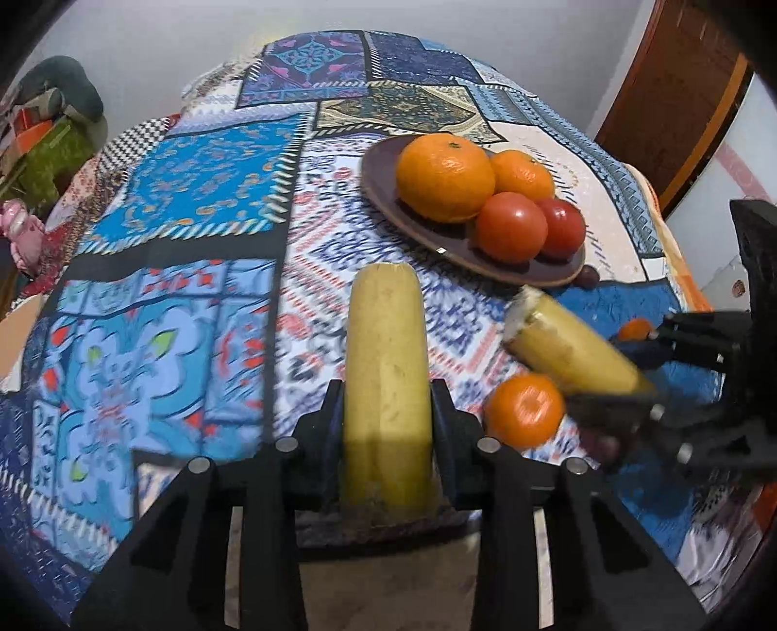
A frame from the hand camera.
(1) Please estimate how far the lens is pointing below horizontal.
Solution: Around 54°.
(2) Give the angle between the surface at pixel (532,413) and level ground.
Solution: Around 18°.
